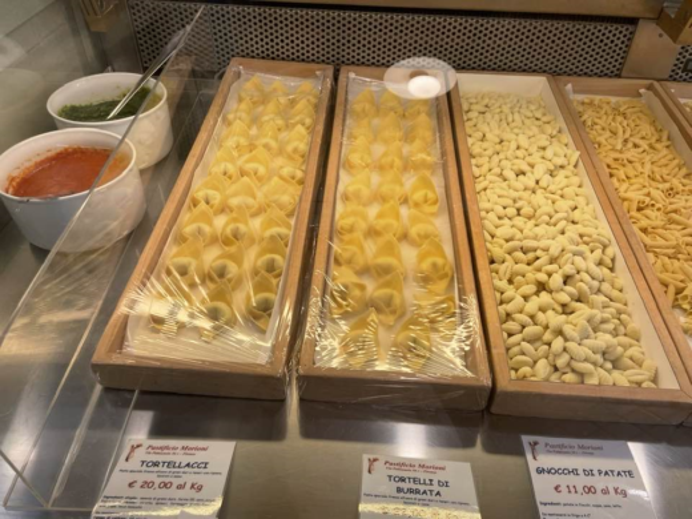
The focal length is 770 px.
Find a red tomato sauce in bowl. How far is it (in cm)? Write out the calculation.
Pixel: (65, 172)
Endpoints: (7, 186), (128, 159)
Size in pixels = sqrt((128 - 7)**2 + (186 - 159)**2) = 124 px
Actual size ~ 18.4 cm
Depth = focal length * actual size / size in pixels = 770 * 18.4 / 124 = 114.3 cm
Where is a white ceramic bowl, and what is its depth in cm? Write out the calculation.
Pixel: (112, 88)
Endpoints: (60, 87), (172, 139)
Size in pixels = sqrt((172 - 60)**2 + (139 - 87)**2) = 123 px
Actual size ~ 20.2 cm
Depth = focal length * actual size / size in pixels = 770 * 20.2 / 123 = 126.5 cm
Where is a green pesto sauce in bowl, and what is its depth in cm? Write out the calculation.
Pixel: (108, 107)
Endpoints: (60, 116), (160, 99)
Size in pixels = sqrt((160 - 60)**2 + (116 - 99)**2) = 101 px
Actual size ~ 16.5 cm
Depth = focal length * actual size / size in pixels = 770 * 16.5 / 101 = 125.8 cm
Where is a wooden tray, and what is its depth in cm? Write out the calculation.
Pixel: (391, 381)
Endpoints: (378, 69), (399, 405)
Size in pixels = sqrt((399 - 378)**2 + (405 - 69)**2) = 337 px
Actual size ~ 42.5 cm
Depth = focal length * actual size / size in pixels = 770 * 42.5 / 337 = 97.1 cm
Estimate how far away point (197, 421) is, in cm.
98.8
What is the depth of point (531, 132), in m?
1.372
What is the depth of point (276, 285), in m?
1.061
